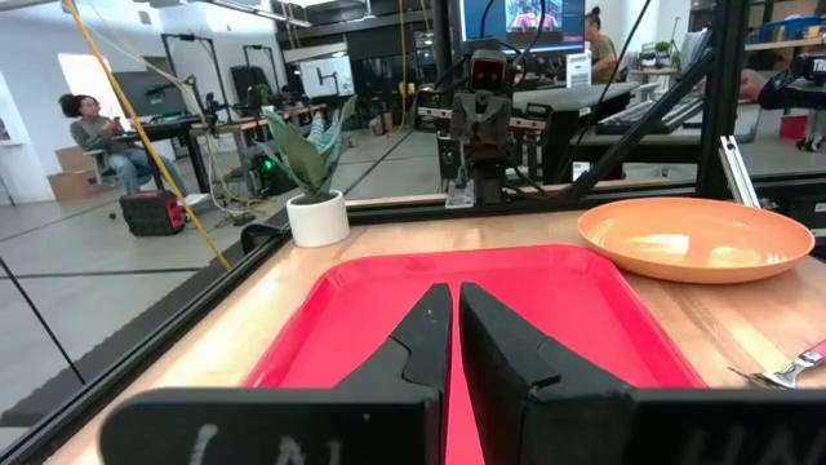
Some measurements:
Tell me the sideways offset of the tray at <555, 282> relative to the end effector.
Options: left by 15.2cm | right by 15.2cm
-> right by 15.2cm
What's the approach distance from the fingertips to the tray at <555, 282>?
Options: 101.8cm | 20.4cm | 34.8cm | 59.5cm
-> 34.8cm
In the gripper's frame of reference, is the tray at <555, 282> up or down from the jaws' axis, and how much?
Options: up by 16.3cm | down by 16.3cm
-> down by 16.3cm
